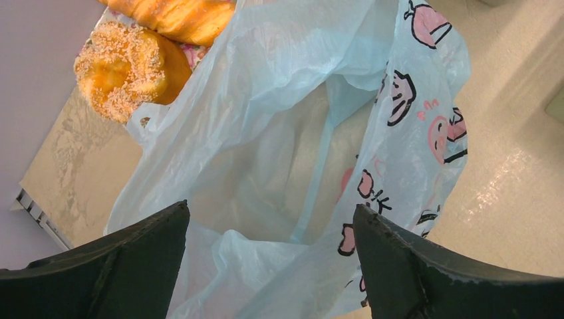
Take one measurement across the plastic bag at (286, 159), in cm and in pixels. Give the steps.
Real span ~ 26.2 cm
Endpoints: (141, 159), (465, 159)
Apparent span = 465 - 141 = 324 px
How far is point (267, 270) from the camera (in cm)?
19.8
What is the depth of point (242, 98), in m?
0.225
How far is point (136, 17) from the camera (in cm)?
36.0
